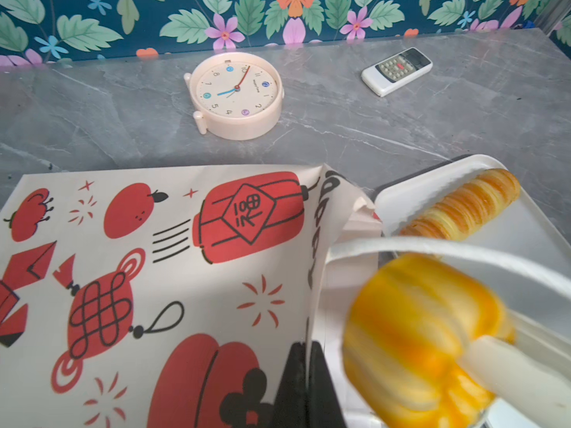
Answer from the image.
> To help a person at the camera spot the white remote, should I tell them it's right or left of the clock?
Right
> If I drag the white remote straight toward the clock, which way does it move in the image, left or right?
Left
